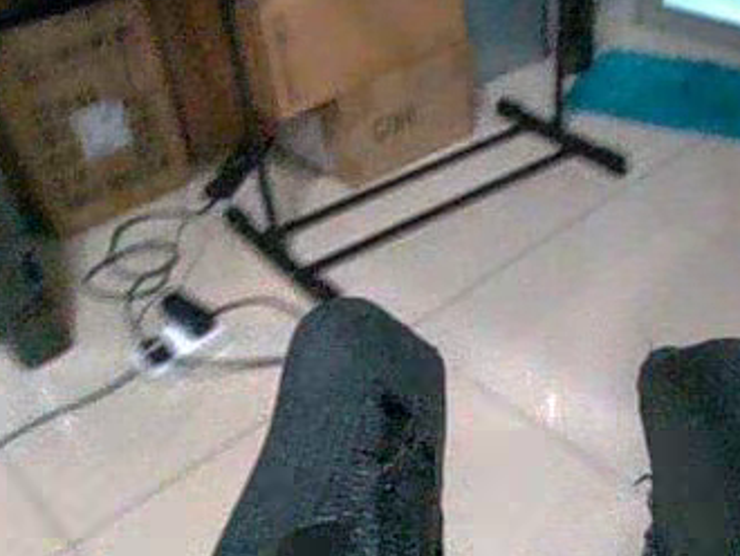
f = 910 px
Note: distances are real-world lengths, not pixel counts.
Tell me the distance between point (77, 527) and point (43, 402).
24.2 cm
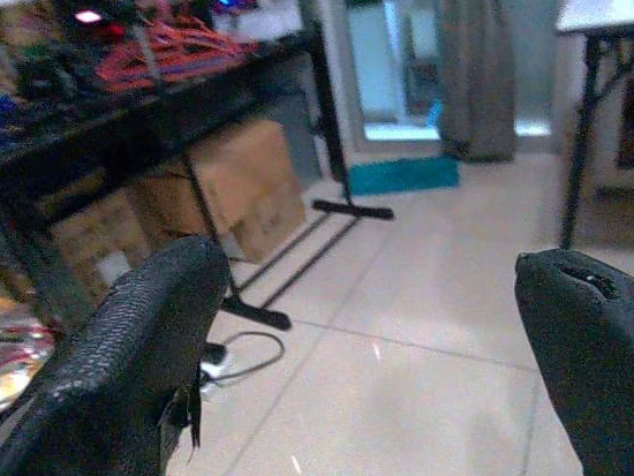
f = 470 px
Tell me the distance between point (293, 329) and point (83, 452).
120.3 cm
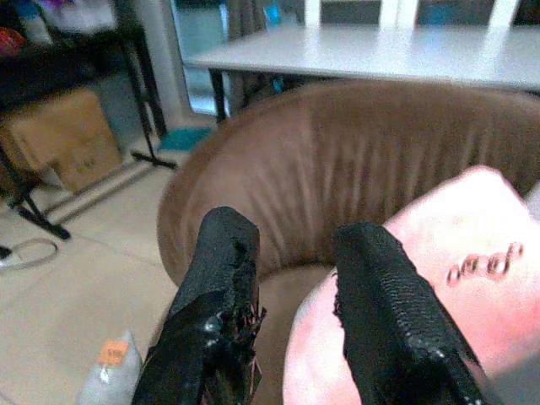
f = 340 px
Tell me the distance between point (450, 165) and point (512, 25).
82.0 cm
